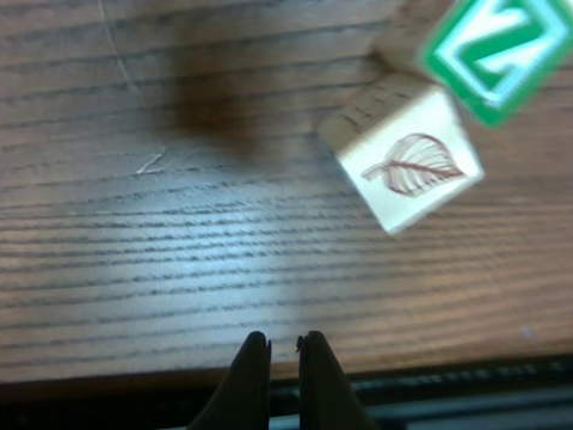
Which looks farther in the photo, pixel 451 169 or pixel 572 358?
pixel 572 358

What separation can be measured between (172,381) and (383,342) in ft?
0.309

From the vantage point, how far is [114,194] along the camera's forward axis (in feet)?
0.408

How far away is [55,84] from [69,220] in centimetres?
4.3

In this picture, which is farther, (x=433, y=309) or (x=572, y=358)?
(x=572, y=358)

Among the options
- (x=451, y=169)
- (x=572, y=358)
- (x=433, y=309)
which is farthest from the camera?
(x=572, y=358)

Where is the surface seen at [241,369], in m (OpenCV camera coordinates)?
(-0.008, 0.029, 0.073)

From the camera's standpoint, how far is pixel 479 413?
0.587 ft

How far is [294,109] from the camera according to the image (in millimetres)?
121

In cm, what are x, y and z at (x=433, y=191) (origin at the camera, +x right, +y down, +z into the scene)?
(4.0, -0.6, 10.5)

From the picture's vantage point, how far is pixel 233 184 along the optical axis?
12.9 cm

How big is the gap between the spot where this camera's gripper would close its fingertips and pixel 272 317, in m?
0.063

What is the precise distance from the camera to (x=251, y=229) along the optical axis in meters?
0.138

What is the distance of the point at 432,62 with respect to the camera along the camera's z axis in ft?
0.298

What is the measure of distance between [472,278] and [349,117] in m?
0.095

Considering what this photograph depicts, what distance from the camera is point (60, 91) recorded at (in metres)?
0.108

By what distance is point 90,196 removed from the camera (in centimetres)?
12.3

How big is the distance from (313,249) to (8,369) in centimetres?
13.0

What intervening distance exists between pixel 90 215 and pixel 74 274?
25 millimetres

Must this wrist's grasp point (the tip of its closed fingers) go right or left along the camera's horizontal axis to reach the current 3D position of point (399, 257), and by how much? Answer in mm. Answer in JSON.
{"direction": "right", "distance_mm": 47}

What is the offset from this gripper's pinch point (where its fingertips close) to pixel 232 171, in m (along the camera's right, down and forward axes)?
(-0.015, -0.048, 0.032)

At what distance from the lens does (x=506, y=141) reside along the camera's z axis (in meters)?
0.136

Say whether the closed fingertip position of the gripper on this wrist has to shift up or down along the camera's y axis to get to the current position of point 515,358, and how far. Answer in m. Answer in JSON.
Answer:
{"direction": "down", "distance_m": 0.037}

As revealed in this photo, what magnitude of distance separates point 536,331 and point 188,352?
0.162 metres

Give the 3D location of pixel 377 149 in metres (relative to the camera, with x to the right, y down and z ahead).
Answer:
(0.023, -0.016, 0.098)

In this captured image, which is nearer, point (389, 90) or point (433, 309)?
point (389, 90)

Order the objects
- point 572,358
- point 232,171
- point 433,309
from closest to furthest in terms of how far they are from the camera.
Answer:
1. point 232,171
2. point 433,309
3. point 572,358
